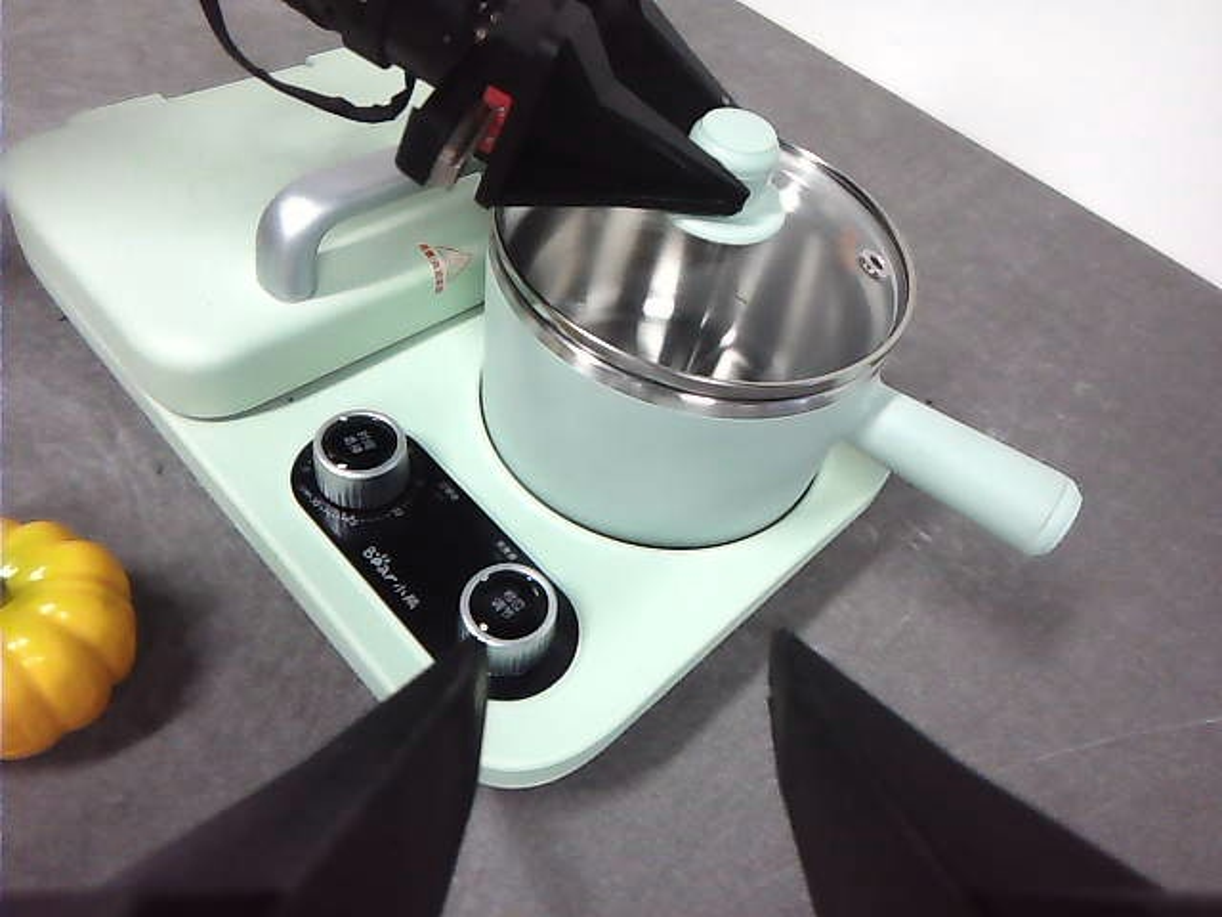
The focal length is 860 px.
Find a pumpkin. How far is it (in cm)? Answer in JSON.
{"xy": [65, 602], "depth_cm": 28.8}
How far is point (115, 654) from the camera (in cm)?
29.8
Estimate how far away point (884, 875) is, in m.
0.081
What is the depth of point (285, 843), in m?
0.073
